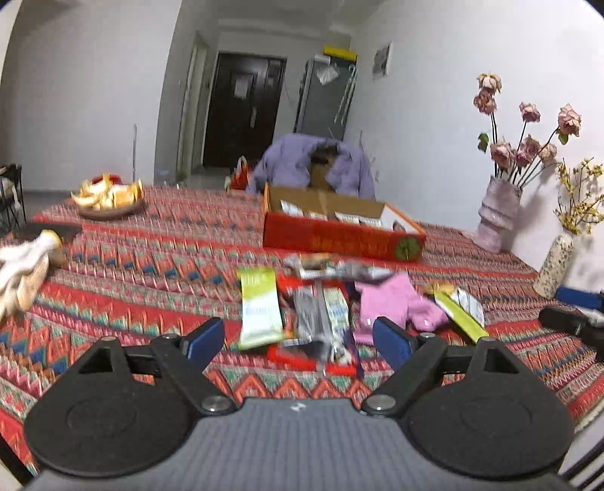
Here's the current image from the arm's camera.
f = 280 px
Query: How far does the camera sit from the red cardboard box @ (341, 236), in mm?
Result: 510 millimeters
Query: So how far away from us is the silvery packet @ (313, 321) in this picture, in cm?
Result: 29.7 centimeters
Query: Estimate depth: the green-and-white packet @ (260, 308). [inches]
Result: 12.5 inches
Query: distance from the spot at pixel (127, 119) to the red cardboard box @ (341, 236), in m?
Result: 2.805 meters
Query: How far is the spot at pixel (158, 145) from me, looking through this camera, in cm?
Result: 250.8 centimeters
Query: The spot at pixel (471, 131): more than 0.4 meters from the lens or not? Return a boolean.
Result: true
